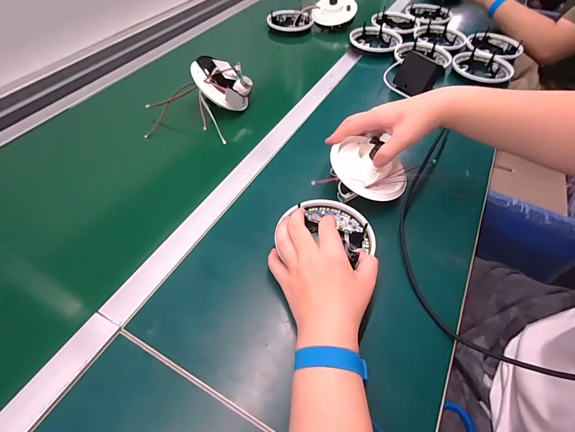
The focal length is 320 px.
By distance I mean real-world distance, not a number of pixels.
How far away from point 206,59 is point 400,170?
16.80 inches

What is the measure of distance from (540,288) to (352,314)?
394 millimetres

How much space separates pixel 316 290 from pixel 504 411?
0.968ft

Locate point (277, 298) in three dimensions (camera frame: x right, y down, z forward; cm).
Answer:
(-1.2, 10.3, 39.4)

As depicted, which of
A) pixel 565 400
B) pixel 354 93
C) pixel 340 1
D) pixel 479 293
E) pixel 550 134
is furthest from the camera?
pixel 340 1

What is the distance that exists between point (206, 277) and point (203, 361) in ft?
0.334

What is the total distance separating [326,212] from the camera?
469 millimetres

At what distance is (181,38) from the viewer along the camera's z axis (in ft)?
2.879

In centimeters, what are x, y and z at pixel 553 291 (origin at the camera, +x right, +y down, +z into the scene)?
(42.8, 12.1, 50.7)

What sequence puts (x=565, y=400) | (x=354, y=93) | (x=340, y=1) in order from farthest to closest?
(x=340, y=1), (x=354, y=93), (x=565, y=400)

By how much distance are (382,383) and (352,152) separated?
1.074 feet

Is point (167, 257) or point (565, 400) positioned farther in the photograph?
point (167, 257)

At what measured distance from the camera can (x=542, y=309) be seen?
480mm

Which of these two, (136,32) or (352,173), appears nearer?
(352,173)

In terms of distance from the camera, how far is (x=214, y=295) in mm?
393

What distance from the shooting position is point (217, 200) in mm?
492

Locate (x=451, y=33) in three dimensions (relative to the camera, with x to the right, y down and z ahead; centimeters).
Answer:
(43.5, -48.6, 84.0)

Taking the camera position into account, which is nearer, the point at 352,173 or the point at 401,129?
the point at 401,129

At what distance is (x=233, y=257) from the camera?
431mm

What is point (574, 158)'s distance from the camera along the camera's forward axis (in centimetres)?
38.7

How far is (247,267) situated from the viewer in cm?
42.2

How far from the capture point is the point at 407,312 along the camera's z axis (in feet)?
1.299

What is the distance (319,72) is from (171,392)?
127.6 cm
